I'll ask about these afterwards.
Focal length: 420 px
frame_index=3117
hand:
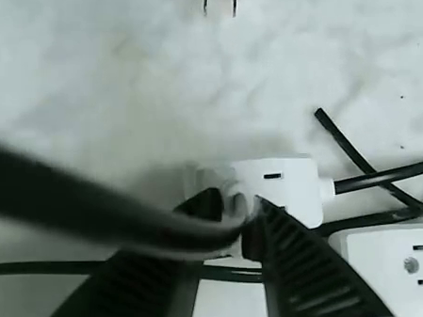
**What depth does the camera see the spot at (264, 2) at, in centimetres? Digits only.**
19.1

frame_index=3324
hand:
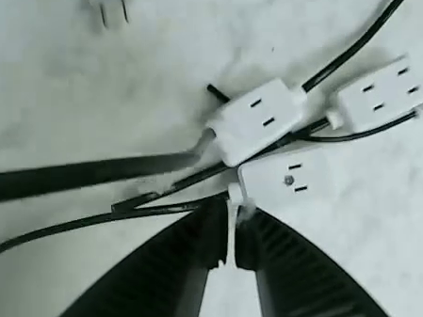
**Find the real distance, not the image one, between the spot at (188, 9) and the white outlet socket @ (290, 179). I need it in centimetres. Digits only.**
12.3

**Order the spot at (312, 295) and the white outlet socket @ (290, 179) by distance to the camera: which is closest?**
spot at (312, 295)

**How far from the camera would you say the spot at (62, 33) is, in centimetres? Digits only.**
26.0

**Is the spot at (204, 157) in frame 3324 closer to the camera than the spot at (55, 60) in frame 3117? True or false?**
false

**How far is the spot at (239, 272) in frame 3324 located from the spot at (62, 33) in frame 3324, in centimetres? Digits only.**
17.3

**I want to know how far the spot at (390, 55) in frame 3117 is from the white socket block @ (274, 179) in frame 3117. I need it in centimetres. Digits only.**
8.8

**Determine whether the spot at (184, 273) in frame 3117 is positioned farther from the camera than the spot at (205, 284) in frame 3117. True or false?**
false

